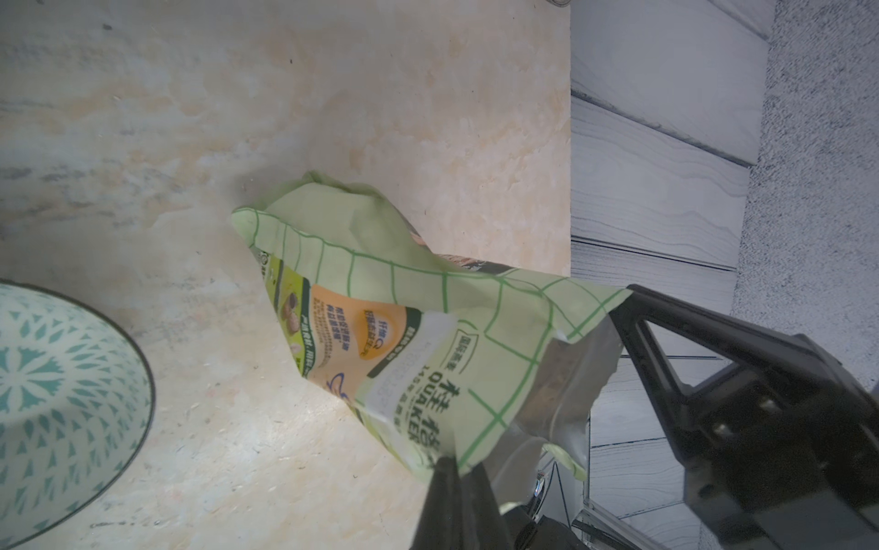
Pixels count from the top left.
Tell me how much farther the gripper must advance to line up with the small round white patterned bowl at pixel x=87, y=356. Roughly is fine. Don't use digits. eight centimetres
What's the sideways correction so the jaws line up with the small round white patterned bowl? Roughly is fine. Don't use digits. left twenty centimetres
